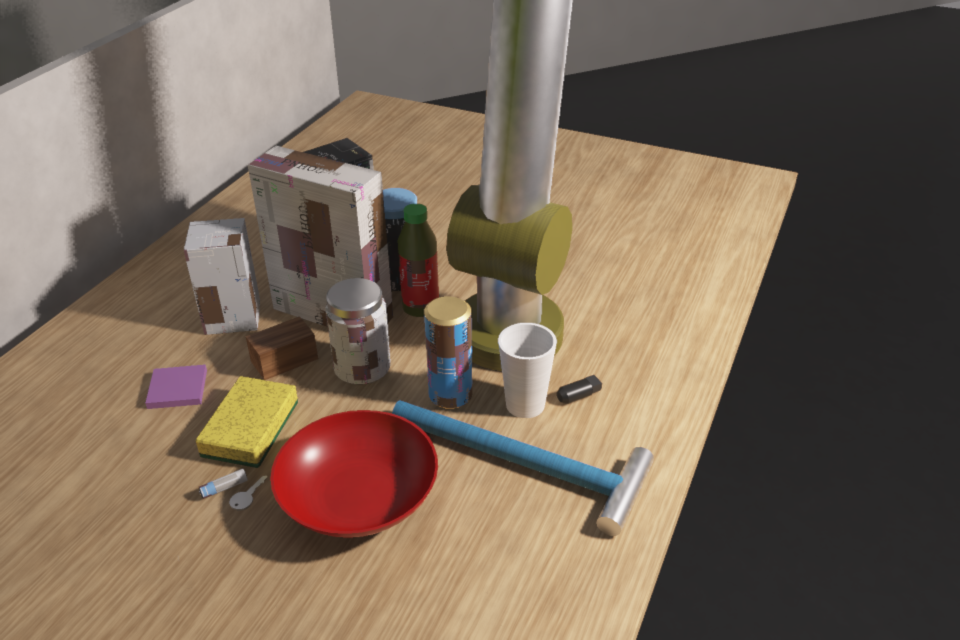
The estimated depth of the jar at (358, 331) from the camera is one hundred seven centimetres.
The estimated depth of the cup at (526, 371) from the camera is one hundred two centimetres.
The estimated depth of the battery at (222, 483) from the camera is ninety-eight centimetres.
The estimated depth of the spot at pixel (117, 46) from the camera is one hundred twenty-nine centimetres.
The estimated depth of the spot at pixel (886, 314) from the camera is two hundred sixty-three centimetres.
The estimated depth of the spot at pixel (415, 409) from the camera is one hundred six centimetres.
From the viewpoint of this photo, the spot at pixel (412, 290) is one hundred twenty-one centimetres away.
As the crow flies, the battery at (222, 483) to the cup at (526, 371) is thirty-five centimetres.
